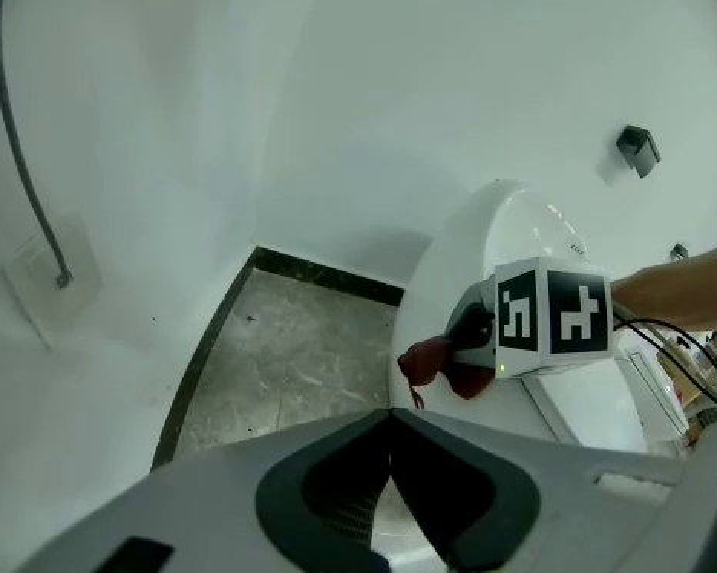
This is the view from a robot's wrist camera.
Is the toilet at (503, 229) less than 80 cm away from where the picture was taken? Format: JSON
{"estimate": true}

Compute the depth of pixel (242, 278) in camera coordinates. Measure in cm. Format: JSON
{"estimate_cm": 69.2}

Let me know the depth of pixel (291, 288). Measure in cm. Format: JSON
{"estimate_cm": 80.7}

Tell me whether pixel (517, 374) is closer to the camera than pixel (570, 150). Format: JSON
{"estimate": true}

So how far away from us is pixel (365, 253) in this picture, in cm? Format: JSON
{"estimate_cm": 78.8}

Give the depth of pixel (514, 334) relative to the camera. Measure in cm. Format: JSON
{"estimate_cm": 13.4}

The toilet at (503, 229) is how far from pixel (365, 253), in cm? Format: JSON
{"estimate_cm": 48.8}

